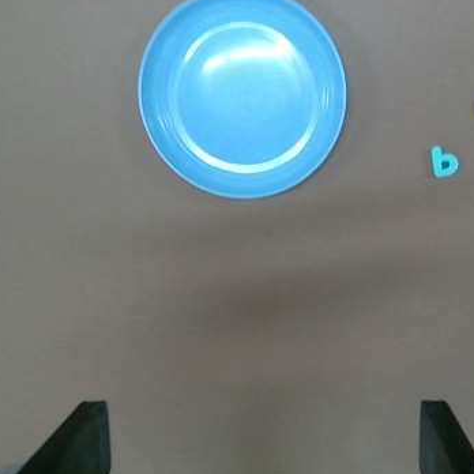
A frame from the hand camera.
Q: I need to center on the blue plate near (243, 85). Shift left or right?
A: Left.
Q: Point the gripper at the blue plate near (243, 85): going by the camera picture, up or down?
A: Up.
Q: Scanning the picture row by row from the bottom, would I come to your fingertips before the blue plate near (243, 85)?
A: Yes.
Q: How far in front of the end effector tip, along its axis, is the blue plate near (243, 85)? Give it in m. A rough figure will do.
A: About 0.37 m.
